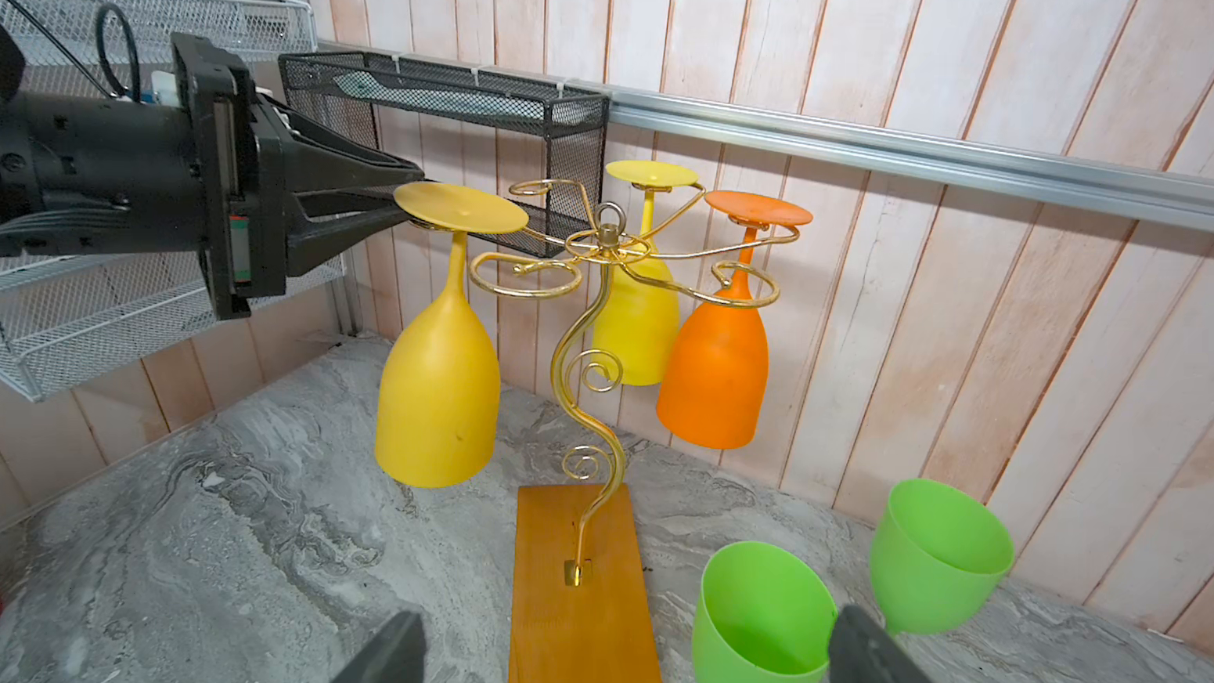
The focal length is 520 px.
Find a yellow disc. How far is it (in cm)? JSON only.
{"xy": [446, 204], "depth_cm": 29.8}
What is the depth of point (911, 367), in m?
0.548
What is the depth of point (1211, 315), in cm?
42.4
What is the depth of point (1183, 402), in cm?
45.2
